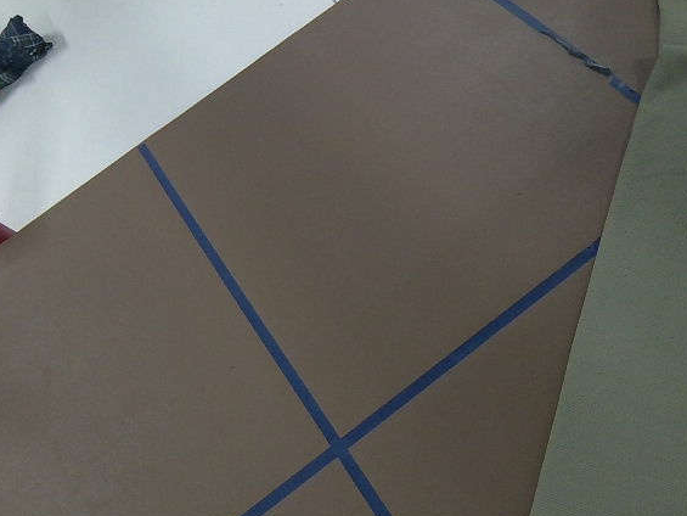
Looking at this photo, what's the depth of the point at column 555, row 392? 43.9 centimeters
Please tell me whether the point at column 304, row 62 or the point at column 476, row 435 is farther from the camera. the point at column 304, row 62
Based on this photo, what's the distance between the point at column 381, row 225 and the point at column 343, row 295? 7.5 centimeters
